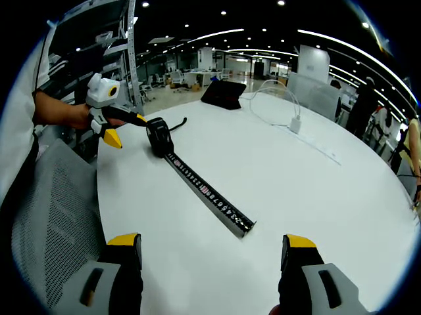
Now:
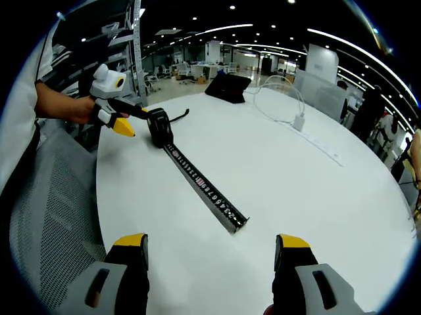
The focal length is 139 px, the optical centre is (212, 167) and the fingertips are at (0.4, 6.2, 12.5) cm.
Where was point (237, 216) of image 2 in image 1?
[244, 221]
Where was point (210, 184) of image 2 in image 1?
[215, 192]
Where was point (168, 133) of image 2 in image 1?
[168, 142]
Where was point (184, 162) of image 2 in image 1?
[187, 171]
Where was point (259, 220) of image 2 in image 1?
[265, 223]
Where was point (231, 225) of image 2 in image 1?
[239, 230]
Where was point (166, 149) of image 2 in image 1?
[167, 158]
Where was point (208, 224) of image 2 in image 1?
[214, 229]
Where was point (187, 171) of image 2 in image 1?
[190, 180]
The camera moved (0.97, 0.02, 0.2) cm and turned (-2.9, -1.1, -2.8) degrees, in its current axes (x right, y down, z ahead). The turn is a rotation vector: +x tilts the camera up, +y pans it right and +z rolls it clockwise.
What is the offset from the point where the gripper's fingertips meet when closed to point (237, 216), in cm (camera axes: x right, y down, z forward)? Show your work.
Same point in image 1: (244, 221)
Lens distortion: small
Corrected for the turn = (244, 221) rotated by (2.9, 1.1, 2.8) degrees = (244, 215)
Disparity in x = 244 - 237 = 7 px, too small to triangulate
Depth by eye ~ 18.4 cm
Right of the camera ~ 3.4 cm
Down from the camera ~ 7.0 cm
Offset = (right, down, depth) - fingertips = (3.4, 7.0, 18.4) - (0.4, 6.2, 12.5) = (3.0, 0.8, 5.9) cm
Would the fingertips close on that exact spot? no
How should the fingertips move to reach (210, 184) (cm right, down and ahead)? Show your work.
Same point in image 1: (215, 192)
Lens distortion: small
Corrected for the turn = (215, 192) rotated by (2.9, 1.1, 2.8) degrees = (217, 185)
Disparity in x = 217 - 210 = 7 px, too small to triangulate
Depth by eye ~ 22.6 cm
Right of the camera = (x - centre x) * depth / focal length = (210 - 212) * 22.6 / 139 = -0.3 cm
Down from the camera = (y - centre y) * depth / focal length = (184 - 167) * 22.6 / 139 = 2.8 cm
Offset = (right, down, depth) - fingertips = (-0.3, 2.8, 22.6) - (0.4, 6.2, 12.5) = (-0.7, -3.4, 10.1) cm
Would the fingertips close on that exact spot? no
